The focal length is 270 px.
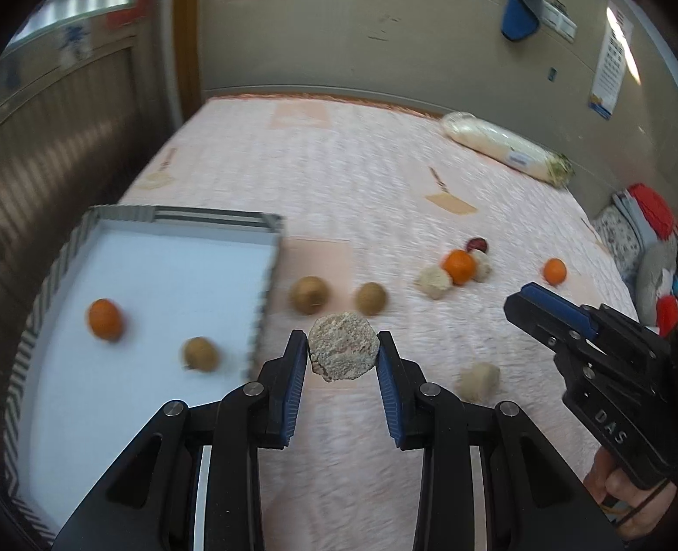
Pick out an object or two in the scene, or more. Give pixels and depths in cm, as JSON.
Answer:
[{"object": "bed", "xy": [365, 166], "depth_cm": 33.6}, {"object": "rough beige puff", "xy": [343, 347], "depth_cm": 10.3}, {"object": "brown fruit", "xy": [200, 354], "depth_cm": 14.8}]

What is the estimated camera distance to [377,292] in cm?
19.7

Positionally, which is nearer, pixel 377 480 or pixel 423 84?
pixel 377 480

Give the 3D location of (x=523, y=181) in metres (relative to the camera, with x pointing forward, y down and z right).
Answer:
(0.413, -0.184, 0.362)

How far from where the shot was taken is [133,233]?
218 millimetres

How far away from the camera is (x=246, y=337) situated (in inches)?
7.15

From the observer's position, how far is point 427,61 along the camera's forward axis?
0.520m

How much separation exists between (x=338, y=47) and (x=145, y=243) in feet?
2.108

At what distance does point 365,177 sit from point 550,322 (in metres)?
0.269

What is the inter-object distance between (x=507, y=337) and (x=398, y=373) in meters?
0.186

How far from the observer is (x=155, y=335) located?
168mm

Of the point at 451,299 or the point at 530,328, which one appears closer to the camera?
the point at 530,328

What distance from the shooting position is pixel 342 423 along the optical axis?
0.157 m

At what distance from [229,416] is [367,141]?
413 millimetres

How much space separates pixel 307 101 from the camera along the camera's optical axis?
46.9 cm

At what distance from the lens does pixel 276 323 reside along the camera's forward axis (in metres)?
0.194

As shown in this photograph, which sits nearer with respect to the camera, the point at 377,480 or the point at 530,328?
the point at 530,328

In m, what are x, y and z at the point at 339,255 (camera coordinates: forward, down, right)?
(0.239, -0.018, 0.000)
